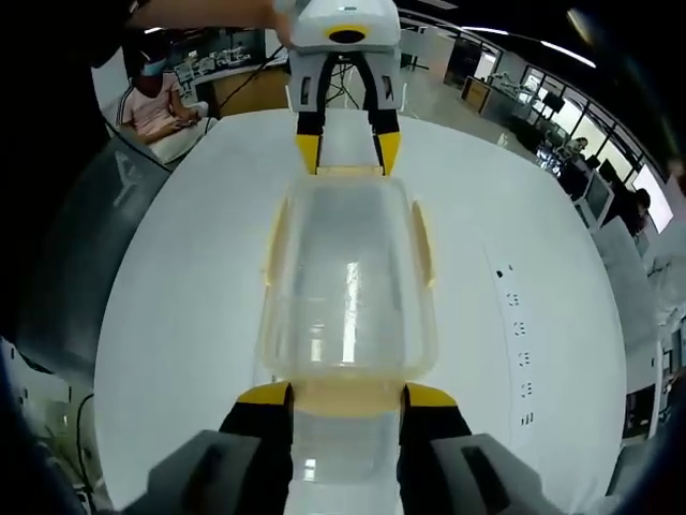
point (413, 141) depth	427mm
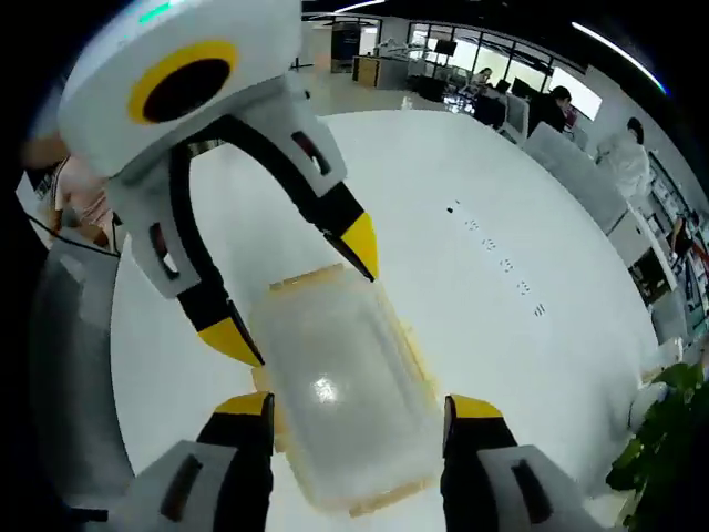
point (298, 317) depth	239mm
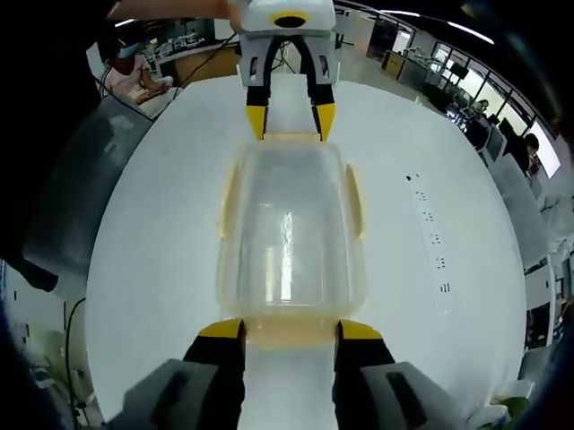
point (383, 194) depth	275mm
